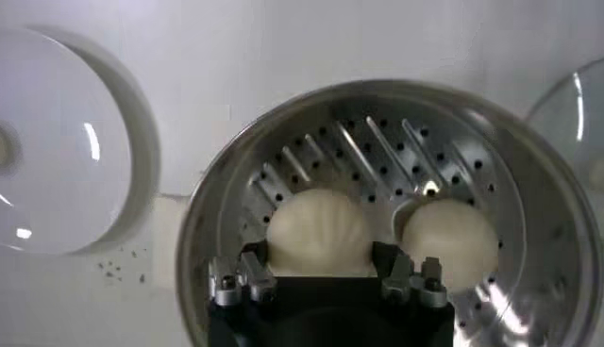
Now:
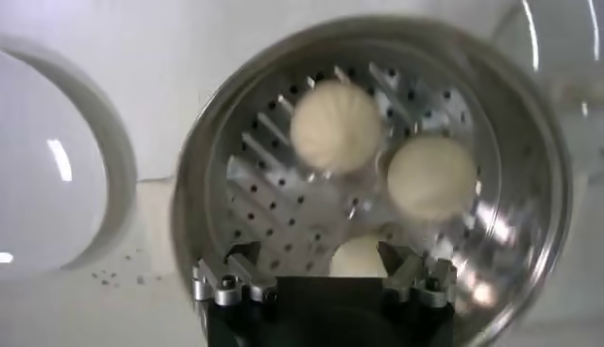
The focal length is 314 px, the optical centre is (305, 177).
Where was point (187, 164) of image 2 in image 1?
[204, 189]
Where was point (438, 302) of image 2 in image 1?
on the gripper
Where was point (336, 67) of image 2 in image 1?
[368, 117]
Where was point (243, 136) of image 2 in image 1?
[265, 167]
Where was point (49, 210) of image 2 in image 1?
[72, 195]
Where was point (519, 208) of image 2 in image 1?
[538, 295]
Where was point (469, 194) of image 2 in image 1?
[486, 268]
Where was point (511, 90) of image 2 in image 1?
[547, 174]
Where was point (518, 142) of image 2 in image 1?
[547, 226]
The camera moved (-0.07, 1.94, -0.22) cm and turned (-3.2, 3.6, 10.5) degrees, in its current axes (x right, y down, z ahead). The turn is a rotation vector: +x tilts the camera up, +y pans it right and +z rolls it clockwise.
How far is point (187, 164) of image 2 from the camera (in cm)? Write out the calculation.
Match in image 1: (204, 189)
Lens distortion: small
Corrected for the turn = (204, 189) rotated by (3.2, -3.6, -10.5) degrees = (184, 192)
Parallax in y = 192 - 164 = 28 px
Pixels from centre = 192 - 177 = 15 px
Depth = (focal length * move down - pixels from centre * move ahead) / parallax = (314 * 1.94 - 15 * (-0.22)) / 28 = (609.16 - (-3.3)) / 28 = 612.46 / 28 = 21.9 cm
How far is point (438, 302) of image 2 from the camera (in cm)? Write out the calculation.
Match in image 1: it moves with the camera, so can't triangulate
Depth: about 14.7 cm
